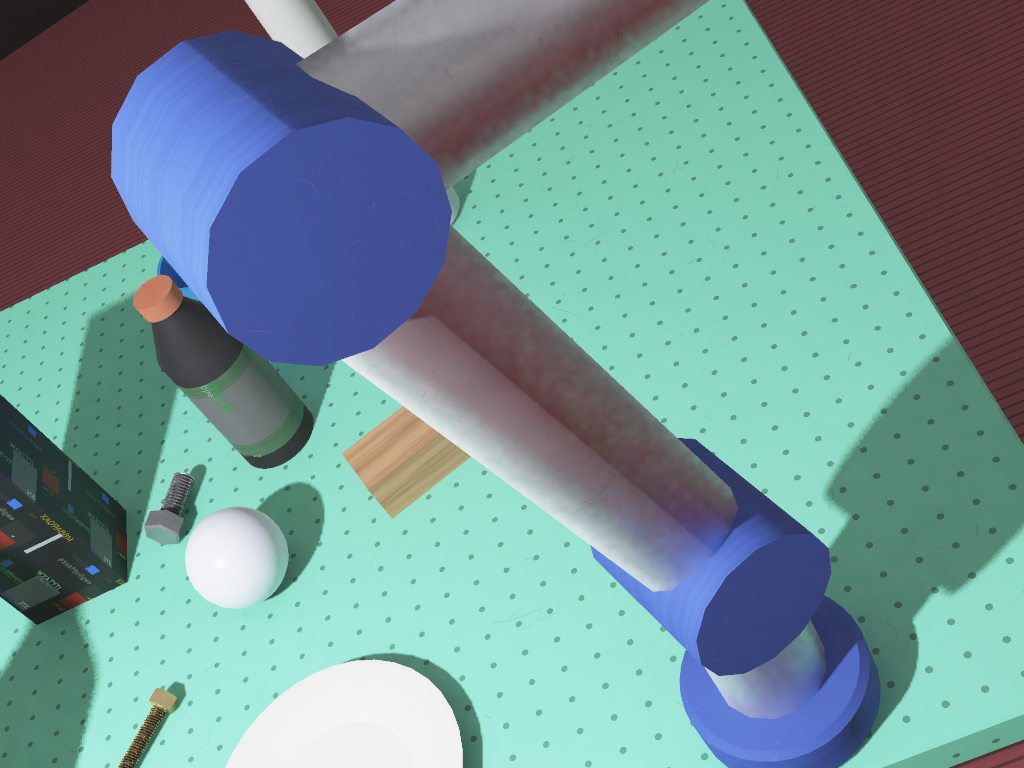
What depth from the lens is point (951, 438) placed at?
2.516ft

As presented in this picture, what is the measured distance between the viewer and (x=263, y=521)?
87.8cm

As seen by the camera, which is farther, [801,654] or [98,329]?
[98,329]

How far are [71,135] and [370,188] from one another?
2.627 meters

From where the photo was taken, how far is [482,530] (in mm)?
864

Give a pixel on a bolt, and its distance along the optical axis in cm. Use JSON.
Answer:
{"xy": [170, 512], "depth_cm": 96.1}

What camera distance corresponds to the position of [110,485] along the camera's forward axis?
1042 millimetres

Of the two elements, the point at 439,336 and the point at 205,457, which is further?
the point at 205,457

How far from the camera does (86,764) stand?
87.5 centimetres

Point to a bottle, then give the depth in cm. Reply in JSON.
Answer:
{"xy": [224, 377], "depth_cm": 91.3}

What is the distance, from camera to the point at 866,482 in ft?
2.530

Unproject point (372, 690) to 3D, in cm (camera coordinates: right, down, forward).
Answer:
(-8.3, 18.3, 80.6)

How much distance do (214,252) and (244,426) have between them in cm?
60.4

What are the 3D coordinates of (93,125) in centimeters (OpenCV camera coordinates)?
(-86.7, -53.5, 279.3)

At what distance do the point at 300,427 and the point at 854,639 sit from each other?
45.2cm

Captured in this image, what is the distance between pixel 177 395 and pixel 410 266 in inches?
28.68

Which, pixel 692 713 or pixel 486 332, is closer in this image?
pixel 486 332

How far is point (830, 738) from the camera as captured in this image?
65.2cm

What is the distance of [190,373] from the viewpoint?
0.903m
